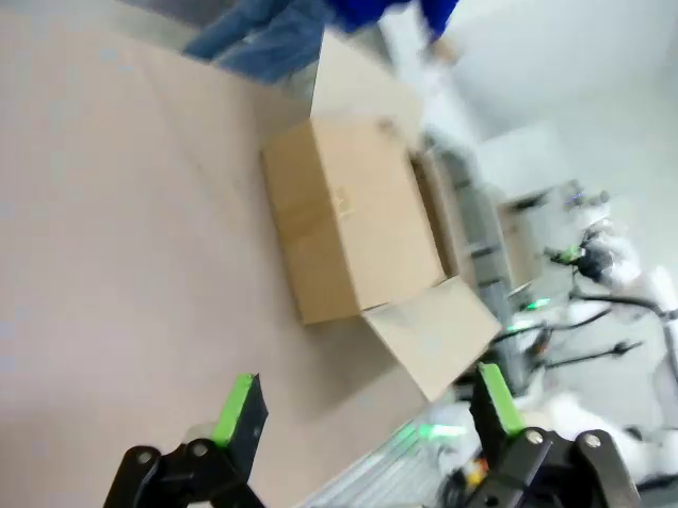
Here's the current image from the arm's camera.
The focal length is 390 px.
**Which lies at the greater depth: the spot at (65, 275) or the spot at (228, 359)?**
Probably the spot at (228, 359).

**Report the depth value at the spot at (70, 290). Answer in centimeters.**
Maybe 31.1 cm.

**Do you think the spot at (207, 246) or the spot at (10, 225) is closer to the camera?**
It looks like the spot at (10, 225) is nearer.

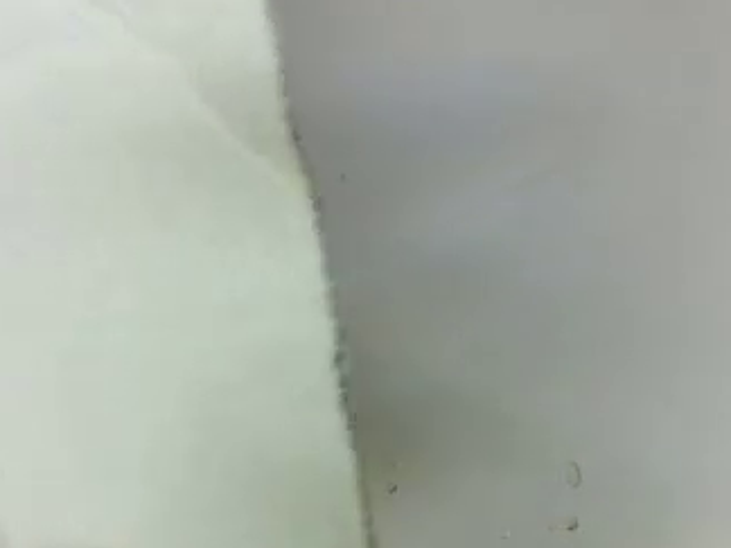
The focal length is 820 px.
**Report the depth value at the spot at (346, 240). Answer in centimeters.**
Maybe 30.2 cm.

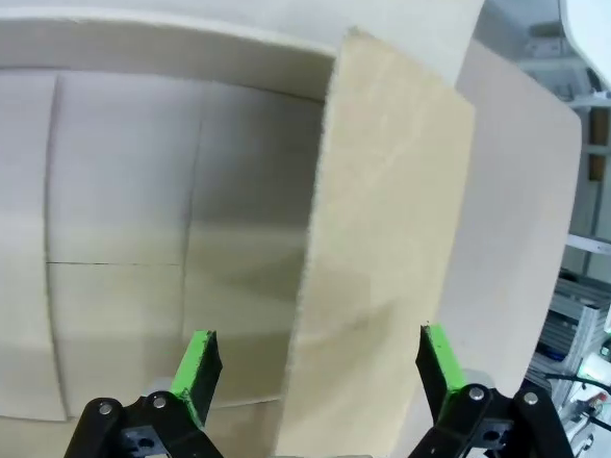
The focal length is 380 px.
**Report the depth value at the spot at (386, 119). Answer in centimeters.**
Maybe 14.2 cm.

